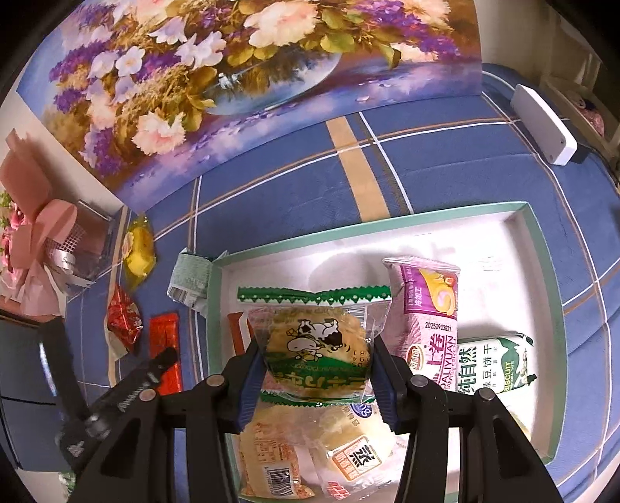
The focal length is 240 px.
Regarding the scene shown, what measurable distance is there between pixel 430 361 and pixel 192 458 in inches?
5.04

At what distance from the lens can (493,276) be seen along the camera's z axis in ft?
0.52

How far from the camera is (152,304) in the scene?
0.27 metres

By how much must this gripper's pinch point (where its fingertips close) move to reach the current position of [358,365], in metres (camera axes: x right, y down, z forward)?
(0.018, 0.003, -0.036)

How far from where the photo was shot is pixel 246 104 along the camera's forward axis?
22.4 centimetres

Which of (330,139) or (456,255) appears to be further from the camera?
(330,139)

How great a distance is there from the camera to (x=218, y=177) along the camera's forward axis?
28.9 cm

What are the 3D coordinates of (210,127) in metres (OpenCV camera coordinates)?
(-0.132, -0.185, 0.241)

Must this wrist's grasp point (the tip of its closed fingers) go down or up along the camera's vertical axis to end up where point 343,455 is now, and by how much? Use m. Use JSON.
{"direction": "down", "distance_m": 0.075}

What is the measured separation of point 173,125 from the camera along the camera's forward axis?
0.22m

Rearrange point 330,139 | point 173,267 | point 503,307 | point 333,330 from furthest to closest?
point 173,267
point 330,139
point 503,307
point 333,330

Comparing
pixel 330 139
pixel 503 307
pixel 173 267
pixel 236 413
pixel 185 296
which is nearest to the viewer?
pixel 236 413

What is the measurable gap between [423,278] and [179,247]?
0.28m

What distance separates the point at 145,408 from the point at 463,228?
23.4 cm

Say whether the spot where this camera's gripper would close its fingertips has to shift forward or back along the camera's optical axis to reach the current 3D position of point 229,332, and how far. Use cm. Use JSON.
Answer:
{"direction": "forward", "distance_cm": 8.0}

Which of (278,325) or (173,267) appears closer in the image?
(278,325)

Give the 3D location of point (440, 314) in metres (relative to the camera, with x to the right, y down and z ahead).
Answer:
(0.078, 0.026, 0.130)

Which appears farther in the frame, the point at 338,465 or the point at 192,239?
the point at 192,239

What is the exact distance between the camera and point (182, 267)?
0.23 m

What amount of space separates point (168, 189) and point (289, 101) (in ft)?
0.75

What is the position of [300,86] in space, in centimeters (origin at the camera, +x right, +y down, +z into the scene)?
(-1.6, -21.6, 21.4)

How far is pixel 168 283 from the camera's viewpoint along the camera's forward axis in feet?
0.87

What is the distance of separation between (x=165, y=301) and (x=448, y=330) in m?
0.30

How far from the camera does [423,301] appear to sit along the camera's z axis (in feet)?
0.44

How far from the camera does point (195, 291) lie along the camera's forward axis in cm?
21.0

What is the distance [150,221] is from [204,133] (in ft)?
0.58

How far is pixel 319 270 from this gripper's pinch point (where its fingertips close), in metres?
0.08
